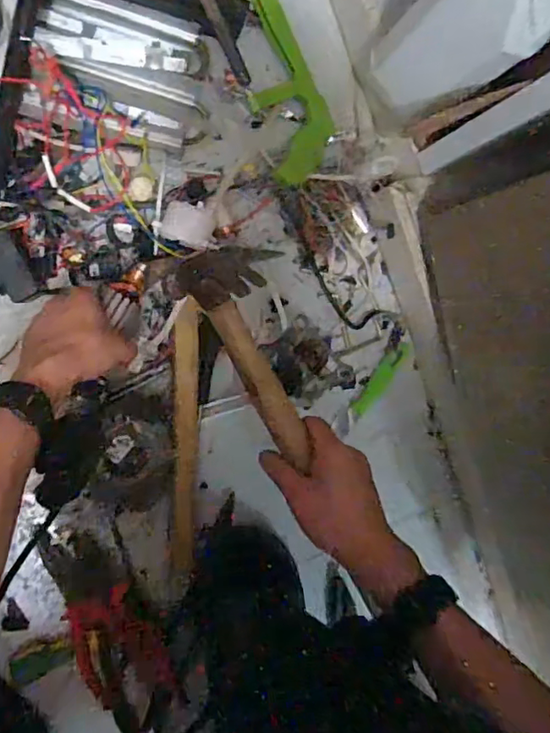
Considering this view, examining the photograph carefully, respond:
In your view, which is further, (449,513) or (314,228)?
(449,513)

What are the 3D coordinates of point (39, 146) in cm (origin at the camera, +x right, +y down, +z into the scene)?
(-26.1, -24.5, 55.5)

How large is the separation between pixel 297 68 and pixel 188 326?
342 millimetres

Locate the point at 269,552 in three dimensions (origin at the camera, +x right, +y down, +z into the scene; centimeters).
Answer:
(-1.1, 20.3, 66.7)

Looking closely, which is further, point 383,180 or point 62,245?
point 383,180

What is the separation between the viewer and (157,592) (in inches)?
25.45

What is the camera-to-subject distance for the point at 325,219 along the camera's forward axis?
25.35 inches

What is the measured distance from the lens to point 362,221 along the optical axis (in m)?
0.65

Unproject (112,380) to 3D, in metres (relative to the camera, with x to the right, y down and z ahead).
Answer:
(-0.182, 0.012, 0.603)

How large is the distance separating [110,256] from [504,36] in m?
0.43

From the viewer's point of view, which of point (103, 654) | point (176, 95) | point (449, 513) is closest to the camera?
point (176, 95)

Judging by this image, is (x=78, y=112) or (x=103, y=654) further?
(x=103, y=654)

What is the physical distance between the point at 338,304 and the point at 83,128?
36.0 centimetres

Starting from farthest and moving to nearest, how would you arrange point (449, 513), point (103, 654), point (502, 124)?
point (449, 513) > point (103, 654) > point (502, 124)

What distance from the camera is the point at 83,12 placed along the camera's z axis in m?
0.57

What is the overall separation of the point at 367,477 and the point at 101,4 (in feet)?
1.94

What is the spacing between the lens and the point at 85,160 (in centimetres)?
58.8

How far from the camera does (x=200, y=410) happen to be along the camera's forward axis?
0.64 m

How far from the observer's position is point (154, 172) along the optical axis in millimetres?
596

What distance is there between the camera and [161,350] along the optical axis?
0.61 metres

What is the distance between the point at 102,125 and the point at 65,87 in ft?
0.18

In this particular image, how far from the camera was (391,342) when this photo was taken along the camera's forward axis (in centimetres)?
70.8

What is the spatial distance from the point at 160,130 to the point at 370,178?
261mm
